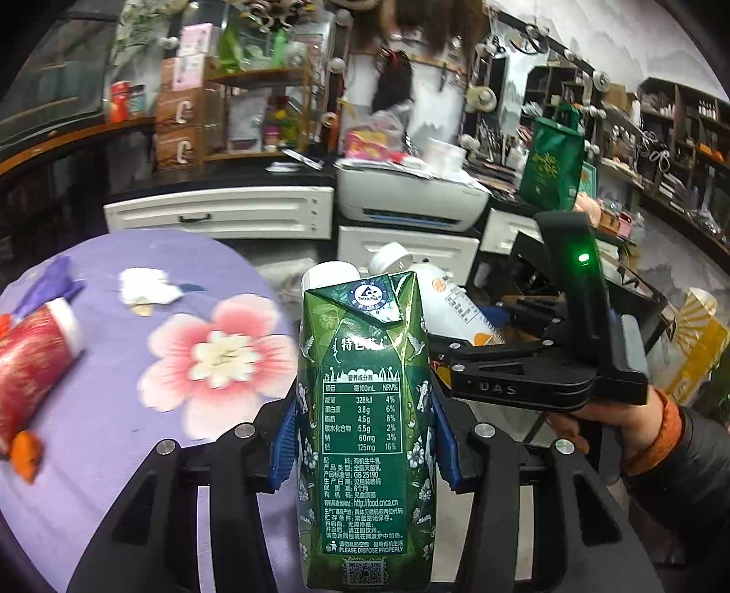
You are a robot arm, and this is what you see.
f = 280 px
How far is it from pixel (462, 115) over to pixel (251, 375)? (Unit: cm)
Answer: 116.2 centimeters.
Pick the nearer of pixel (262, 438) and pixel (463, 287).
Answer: Pixel (262, 438).
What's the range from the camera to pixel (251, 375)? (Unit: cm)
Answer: 20.0 centimeters.
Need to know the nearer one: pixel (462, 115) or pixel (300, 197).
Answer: Pixel (300, 197).
